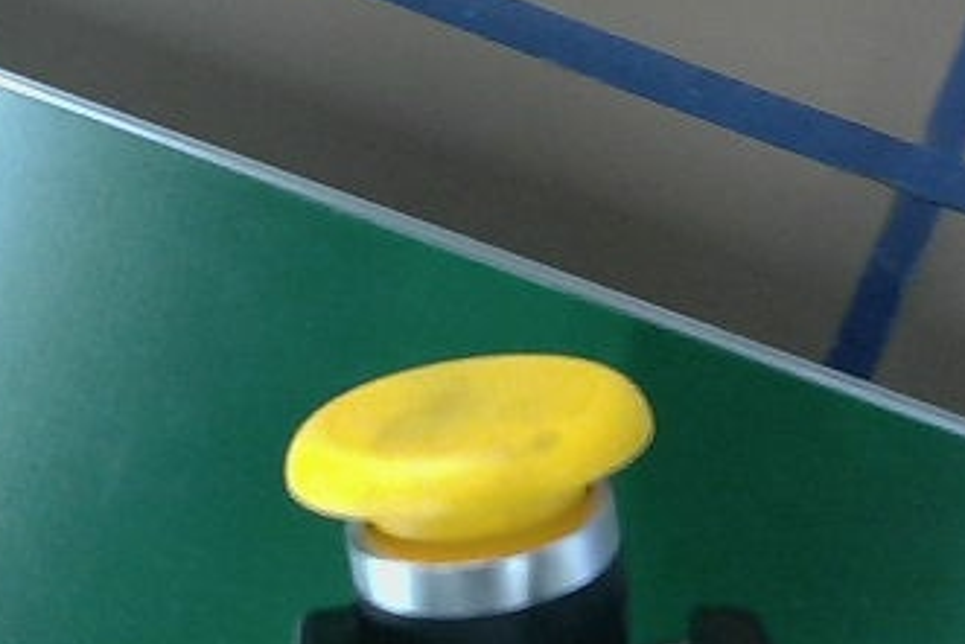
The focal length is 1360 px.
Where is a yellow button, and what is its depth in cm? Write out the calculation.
Pixel: (444, 456)
Edge pixels: (286, 470), (649, 442)
Size in the image = √((649 − 286)² + (470 − 442)²) = 364 px
Physical size ≈ 4.1 cm
Depth = focal length × physical size ÷ size in the image = 1360 × 4.1 ÷ 364 = 15.3 cm
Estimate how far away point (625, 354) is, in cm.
21.3
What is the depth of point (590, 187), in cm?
28.2
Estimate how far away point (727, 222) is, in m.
0.281
